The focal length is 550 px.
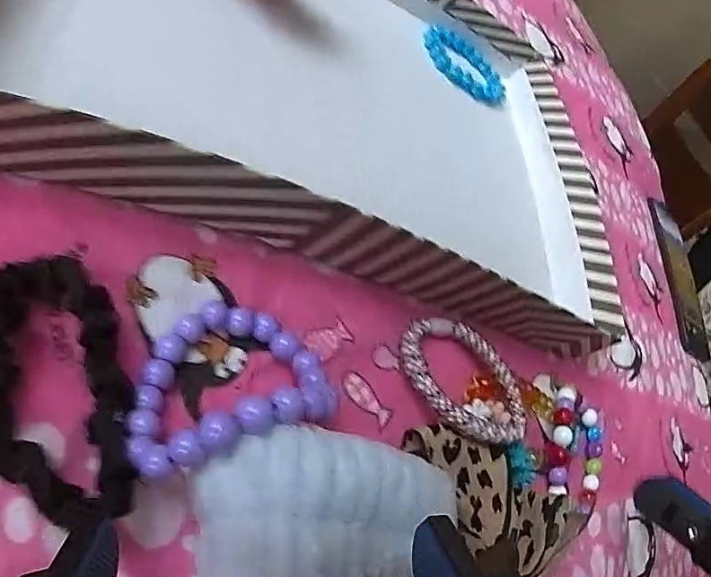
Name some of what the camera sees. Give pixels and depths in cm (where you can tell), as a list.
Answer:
- leopard-print bow [495,489]: 19.6 cm
- pale blue scrunchie [316,525]: 11.9 cm
- purple bead bracelet [226,390]
- black scrunchie [42,390]: 13.0 cm
- blue bead bracelet [464,63]
- striped box [109,157]: 14.4 cm

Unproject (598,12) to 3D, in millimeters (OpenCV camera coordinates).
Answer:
(459, -523, 864)

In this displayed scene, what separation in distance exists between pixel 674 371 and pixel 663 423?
6.9cm

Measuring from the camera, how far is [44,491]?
0.113 metres

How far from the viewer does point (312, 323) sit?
193mm

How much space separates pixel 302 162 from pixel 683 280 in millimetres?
445

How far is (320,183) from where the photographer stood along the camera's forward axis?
0.224 meters

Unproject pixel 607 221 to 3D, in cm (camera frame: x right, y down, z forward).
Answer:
(20.4, -6.1, 41.6)

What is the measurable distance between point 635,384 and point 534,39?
306 millimetres

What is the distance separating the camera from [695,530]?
0.200 m

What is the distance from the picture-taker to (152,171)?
15.1 cm

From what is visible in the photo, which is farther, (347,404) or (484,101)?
(484,101)

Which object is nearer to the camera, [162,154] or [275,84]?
[162,154]

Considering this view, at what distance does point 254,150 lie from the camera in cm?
21.0

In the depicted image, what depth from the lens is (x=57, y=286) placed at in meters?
0.137

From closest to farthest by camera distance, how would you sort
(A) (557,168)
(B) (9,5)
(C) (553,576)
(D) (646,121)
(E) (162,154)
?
(E) (162,154), (B) (9,5), (C) (553,576), (A) (557,168), (D) (646,121)

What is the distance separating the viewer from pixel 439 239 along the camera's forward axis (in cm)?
25.8

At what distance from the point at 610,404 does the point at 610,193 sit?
21.1 cm
